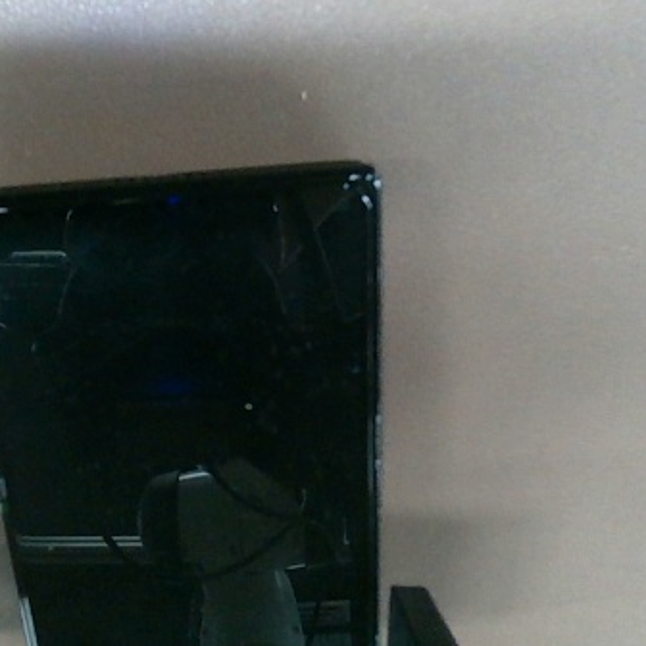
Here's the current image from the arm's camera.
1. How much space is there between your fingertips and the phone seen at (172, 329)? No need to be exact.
7 cm away.
